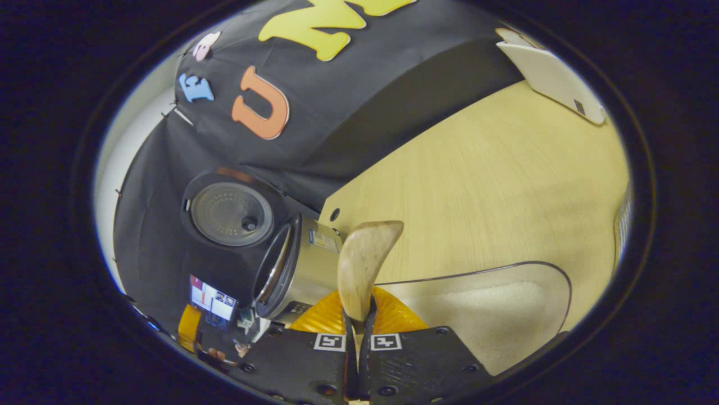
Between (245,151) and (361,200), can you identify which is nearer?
(361,200)

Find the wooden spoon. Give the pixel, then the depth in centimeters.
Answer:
(365, 261), 9.1 centimeters

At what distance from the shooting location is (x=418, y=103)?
394 millimetres

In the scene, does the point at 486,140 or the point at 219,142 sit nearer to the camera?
the point at 486,140

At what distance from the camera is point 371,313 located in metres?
0.10

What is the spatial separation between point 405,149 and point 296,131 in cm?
40.0

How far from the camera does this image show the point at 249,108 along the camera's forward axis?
49.5 cm

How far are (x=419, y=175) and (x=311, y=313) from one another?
381 millimetres

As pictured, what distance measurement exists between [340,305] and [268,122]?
0.74m

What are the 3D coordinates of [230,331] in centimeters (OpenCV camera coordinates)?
(-49.1, 49.3, 43.8)

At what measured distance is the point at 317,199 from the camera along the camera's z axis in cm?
101.8

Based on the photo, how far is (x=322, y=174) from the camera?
2.622ft

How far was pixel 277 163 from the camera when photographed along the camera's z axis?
2.571 ft

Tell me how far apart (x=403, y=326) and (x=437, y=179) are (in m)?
0.33

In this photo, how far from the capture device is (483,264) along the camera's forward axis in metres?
0.19

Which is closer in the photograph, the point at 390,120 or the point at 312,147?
the point at 390,120

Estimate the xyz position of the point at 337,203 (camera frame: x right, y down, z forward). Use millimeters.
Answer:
(-71, -63, 673)

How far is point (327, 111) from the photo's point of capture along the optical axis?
1.575 ft
